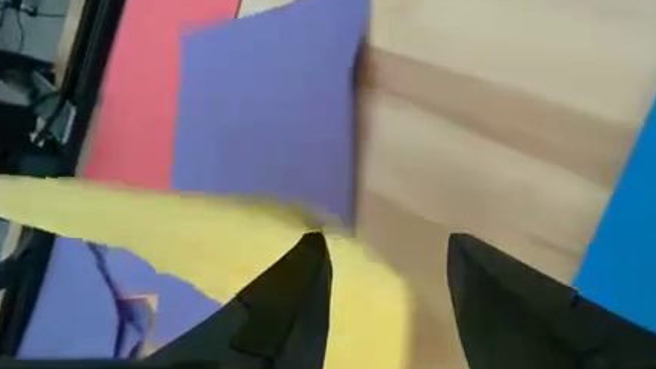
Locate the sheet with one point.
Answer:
(170, 223)

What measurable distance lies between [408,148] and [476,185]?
2.12 inches

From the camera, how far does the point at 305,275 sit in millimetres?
81

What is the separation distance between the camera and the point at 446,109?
30.0cm

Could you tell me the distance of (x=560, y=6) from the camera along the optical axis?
10.23 inches

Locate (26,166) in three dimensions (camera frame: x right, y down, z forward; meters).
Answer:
(-0.382, -0.023, 0.640)

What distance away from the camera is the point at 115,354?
53.3 cm

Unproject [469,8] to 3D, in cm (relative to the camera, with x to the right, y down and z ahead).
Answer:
(8.7, -10.8, 29.7)

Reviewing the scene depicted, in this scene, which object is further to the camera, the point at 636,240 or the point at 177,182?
the point at 177,182

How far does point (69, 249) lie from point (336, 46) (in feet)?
1.521

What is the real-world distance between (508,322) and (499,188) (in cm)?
20.9

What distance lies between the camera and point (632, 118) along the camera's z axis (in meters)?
0.231

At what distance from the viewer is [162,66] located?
0.541 m

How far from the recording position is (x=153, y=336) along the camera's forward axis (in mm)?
492

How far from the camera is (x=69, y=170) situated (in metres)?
0.661

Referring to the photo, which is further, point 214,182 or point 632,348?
point 214,182

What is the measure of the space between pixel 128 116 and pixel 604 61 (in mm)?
501

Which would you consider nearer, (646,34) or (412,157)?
(646,34)
